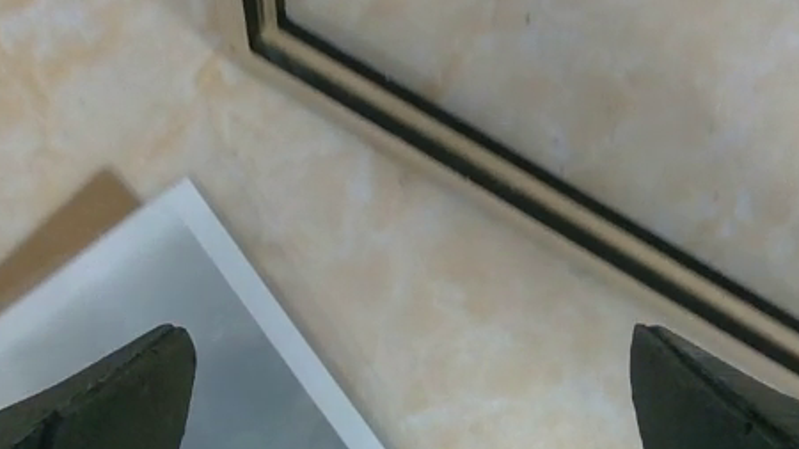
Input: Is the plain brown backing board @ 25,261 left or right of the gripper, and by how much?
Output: 16.6 centimetres left.
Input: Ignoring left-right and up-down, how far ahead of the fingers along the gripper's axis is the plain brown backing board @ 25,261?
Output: Approximately 12.3 centimetres.
